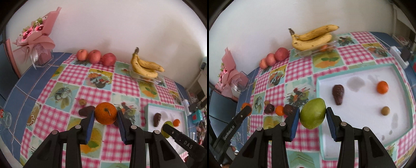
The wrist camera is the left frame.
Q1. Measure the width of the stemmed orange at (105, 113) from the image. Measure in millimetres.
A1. approx. 32 millimetres

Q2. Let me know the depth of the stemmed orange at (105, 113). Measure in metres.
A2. approx. 0.103 metres

